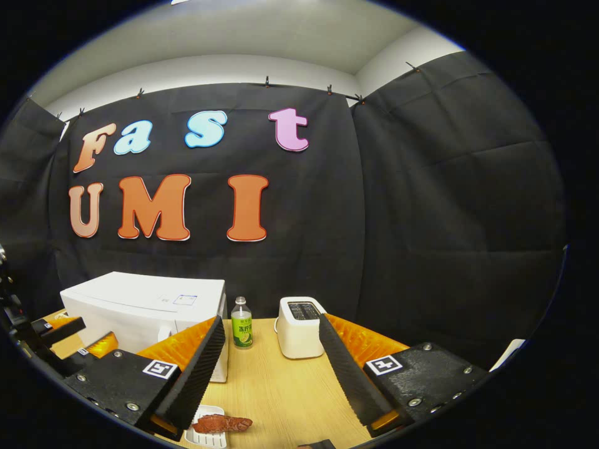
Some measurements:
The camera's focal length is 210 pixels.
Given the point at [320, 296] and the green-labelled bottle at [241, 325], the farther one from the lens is the point at [320, 296].
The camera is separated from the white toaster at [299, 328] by 0.436 metres.
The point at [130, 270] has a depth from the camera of 0.617 metres.
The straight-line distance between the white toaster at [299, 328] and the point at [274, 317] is 0.396 metres.
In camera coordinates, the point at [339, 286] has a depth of 0.871 metres.
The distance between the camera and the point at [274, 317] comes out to 0.781 metres.
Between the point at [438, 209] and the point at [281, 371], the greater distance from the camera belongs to the point at [438, 209].
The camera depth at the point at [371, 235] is 0.918 metres.
